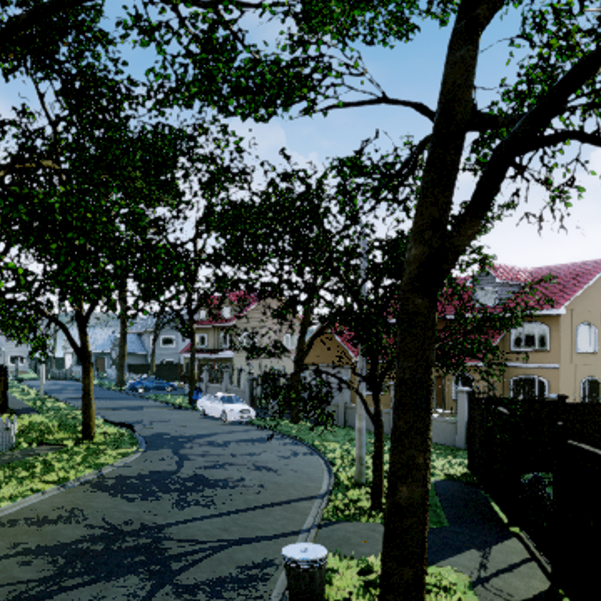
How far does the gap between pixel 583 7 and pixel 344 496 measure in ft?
36.9

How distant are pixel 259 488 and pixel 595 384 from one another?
25412 mm

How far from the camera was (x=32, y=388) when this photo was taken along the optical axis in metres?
46.2

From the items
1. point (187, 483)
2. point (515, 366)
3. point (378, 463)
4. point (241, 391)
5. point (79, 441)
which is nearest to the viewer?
point (378, 463)

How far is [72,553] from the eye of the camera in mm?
9045

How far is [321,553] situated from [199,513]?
5.45 metres

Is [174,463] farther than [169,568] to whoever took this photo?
Yes

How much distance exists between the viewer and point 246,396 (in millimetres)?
36728

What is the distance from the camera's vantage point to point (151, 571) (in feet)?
28.2

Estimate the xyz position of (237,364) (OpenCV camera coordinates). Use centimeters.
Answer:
(-599, 601, 4787)

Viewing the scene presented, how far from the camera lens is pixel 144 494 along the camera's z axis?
1328 cm

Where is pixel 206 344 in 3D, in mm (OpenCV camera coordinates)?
(-9697, 4587, 52133)

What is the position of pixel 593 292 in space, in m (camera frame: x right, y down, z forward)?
(16.07, -0.17, 33.60)

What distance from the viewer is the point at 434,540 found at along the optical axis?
11176 mm

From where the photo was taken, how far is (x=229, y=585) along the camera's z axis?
8.39m

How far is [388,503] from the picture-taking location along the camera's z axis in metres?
6.85

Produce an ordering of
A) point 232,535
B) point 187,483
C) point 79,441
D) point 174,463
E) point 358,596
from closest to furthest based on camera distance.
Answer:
1. point 358,596
2. point 232,535
3. point 187,483
4. point 174,463
5. point 79,441

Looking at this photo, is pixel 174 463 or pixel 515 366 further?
pixel 515 366

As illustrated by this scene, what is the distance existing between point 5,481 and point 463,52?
14.1 meters

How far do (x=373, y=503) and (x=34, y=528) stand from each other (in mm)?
7842

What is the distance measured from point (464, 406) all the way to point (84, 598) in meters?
18.6

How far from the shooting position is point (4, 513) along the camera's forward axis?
36.2 ft

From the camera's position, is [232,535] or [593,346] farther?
[593,346]
